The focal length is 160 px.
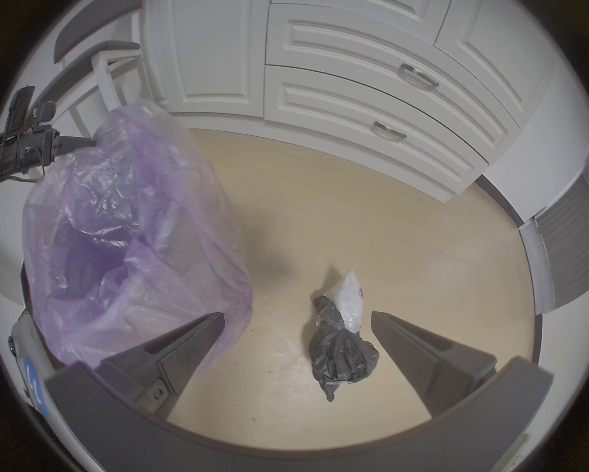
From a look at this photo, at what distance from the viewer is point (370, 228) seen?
1.341ft

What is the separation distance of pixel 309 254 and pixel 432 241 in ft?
1.405

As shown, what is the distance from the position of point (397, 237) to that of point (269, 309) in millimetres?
390

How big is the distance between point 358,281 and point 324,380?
21.7 cm

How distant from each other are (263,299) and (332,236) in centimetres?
21.4

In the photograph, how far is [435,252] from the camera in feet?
1.336

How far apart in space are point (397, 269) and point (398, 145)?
0.378 meters

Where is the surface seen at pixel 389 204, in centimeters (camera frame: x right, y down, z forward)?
(30.8, -10.3, 46.1)

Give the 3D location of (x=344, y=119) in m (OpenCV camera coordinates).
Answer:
(0.150, -0.349, 0.397)

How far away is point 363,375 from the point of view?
0.160 m

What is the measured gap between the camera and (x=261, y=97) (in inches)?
15.49

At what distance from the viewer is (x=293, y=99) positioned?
0.383 m

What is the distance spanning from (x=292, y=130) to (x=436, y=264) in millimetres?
644

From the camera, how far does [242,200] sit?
15.82 inches

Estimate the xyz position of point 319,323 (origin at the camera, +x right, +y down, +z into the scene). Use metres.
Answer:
(0.045, 0.154, 0.261)

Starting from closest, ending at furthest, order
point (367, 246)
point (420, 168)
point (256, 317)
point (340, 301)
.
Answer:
point (340, 301), point (256, 317), point (367, 246), point (420, 168)

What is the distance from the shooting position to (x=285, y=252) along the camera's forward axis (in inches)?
13.87

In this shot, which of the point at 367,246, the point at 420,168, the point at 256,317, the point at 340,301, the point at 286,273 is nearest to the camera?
the point at 340,301

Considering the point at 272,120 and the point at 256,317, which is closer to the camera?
the point at 256,317

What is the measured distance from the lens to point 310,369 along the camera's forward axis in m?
0.249

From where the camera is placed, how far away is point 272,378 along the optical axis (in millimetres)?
234

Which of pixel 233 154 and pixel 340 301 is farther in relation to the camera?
pixel 233 154

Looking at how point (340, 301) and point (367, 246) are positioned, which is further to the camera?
point (367, 246)
